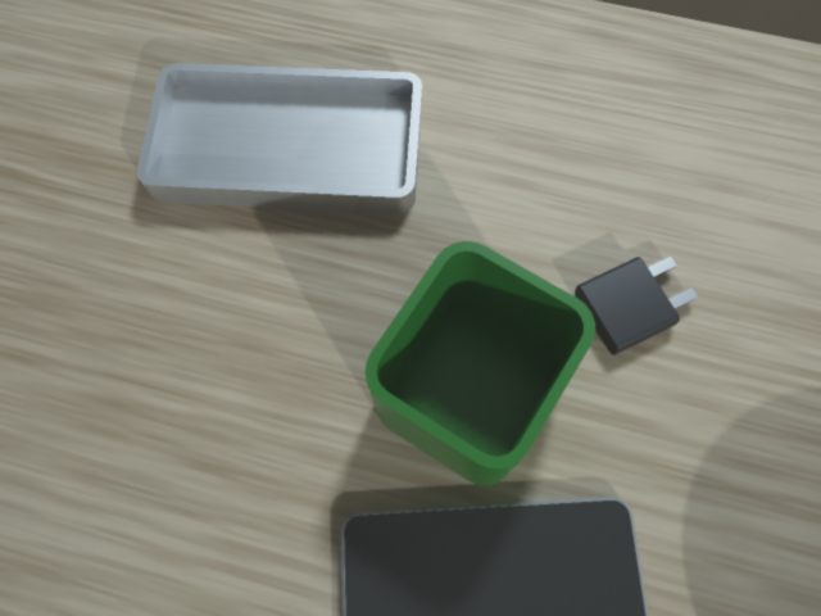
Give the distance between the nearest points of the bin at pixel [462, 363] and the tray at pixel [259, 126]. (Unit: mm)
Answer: 62
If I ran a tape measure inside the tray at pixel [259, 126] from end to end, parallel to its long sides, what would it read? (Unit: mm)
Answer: 158
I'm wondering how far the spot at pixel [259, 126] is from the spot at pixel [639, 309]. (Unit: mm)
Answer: 262
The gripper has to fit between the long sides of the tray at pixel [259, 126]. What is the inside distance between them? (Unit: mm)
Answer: 79
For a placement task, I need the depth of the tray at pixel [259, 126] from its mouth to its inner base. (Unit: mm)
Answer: 17
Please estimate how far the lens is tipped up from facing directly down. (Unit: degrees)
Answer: 20
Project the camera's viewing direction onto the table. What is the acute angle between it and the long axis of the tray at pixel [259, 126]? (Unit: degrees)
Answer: 82
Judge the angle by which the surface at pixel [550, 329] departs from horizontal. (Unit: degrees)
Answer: 90
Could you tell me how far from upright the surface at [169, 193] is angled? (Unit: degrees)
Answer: 1
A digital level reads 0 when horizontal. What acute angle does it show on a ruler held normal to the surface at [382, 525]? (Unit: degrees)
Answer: 90
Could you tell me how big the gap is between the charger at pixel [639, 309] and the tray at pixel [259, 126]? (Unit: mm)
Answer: 111
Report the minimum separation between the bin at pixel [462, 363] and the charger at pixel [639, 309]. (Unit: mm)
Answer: 25
